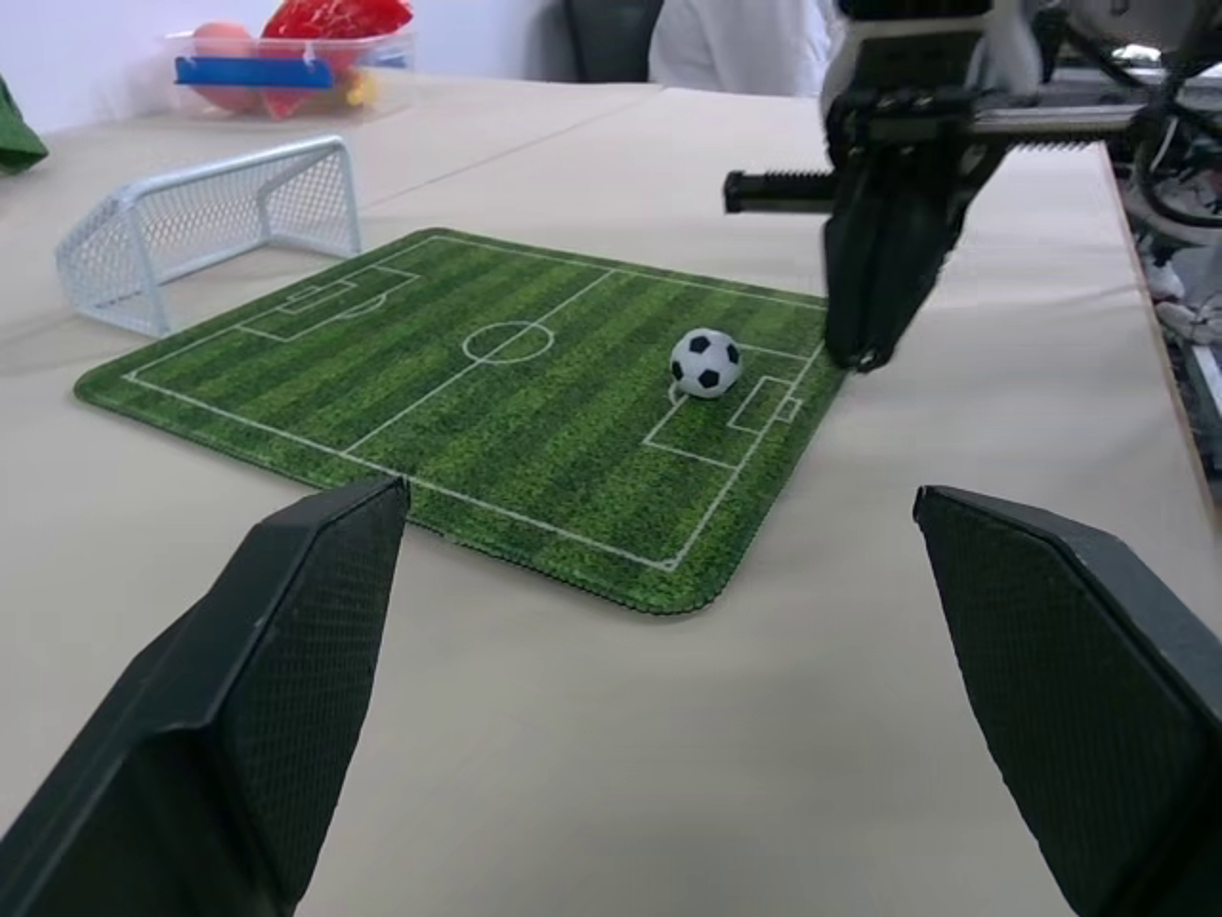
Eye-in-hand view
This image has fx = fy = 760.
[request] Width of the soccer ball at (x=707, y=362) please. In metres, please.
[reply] 0.022 metres
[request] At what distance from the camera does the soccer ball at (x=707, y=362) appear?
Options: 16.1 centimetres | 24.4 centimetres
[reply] 24.4 centimetres
